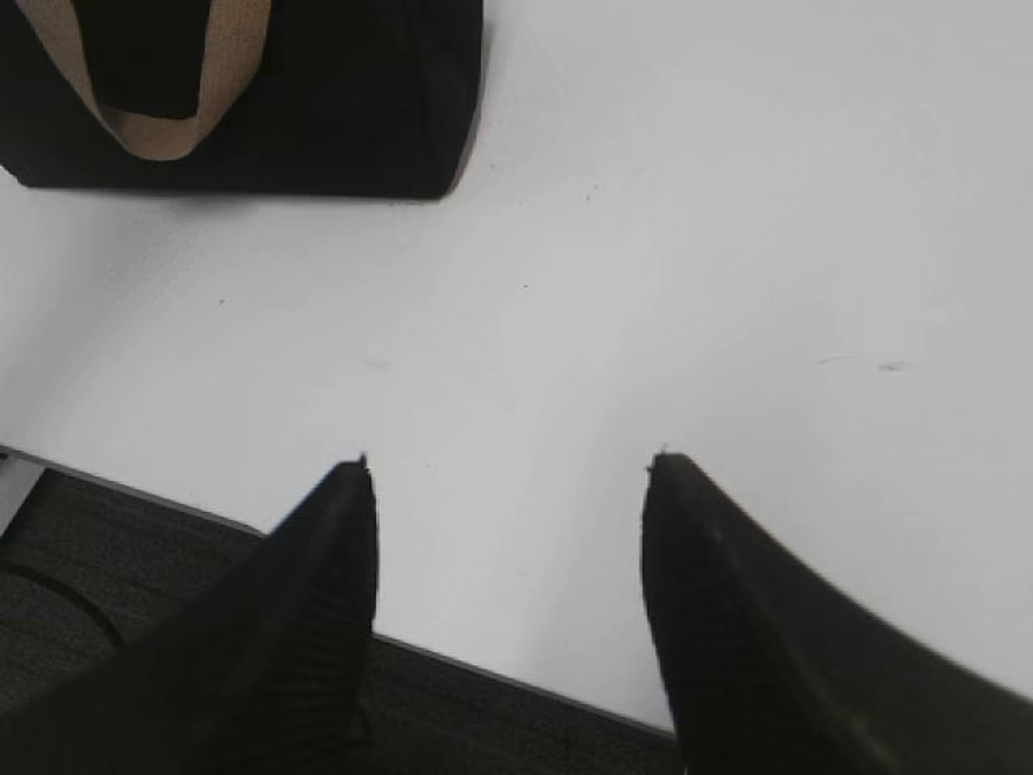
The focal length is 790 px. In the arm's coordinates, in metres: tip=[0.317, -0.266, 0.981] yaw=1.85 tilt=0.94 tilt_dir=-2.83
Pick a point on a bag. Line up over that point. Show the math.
Bag: at (244, 97)
Going straight down, the gripper lands at: (531, 693)
Offset right in the picture ~ -0.124 m
Offset up in the picture ~ 0.251 m
Picture right, in the arm's axes = (cos(yaw), sin(yaw)) = (cos(1.85), sin(1.85)) = (-0.276, 0.961)
Picture up, in the arm's axes = (-sin(yaw), cos(yaw)) = (-0.961, -0.276)
Move = offset right * picture right + offset up * picture up = -0.124 * (-0.276, 0.961) + 0.251 * (-0.961, -0.276) = (-0.207, -0.188) m
New position = tip + move = (0.317, -0.266) + (-0.207, -0.188) = (0.110, -0.454) m
Length of the move = sqrt((-0.207)**2 + (-0.188)**2) = 0.280 m
Lined up before the move (within 0.02 m)? 0.280 >= 0.02, so no
